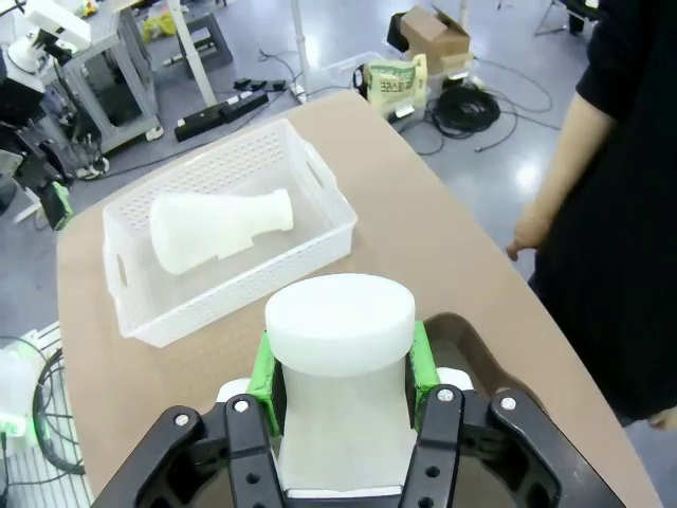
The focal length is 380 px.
<question>Assess if the spot at pixel x=209, y=279 is at a larger distance from the camera than the spot at pixel x=517, y=16. Yes or no?</question>
<answer>no</answer>
<question>Roughly how far is the spot at pixel x=414, y=138 from the spot at pixel x=420, y=472 in the actual scene?</question>
<answer>1.87 m</answer>
<question>When you look at this picture and think about how far things are from the camera, which would you say is nearer, the spot at pixel x=363, y=30 or the spot at pixel x=483, y=288?</question>
<answer>the spot at pixel x=483, y=288</answer>
<question>By what amount is the spot at pixel x=414, y=138 deeper than the spot at pixel x=420, y=472?</question>
<answer>1.71 m</answer>
<question>Find the distance between the spot at pixel x=90, y=184 and the camera.</question>
<answer>1.85 m</answer>
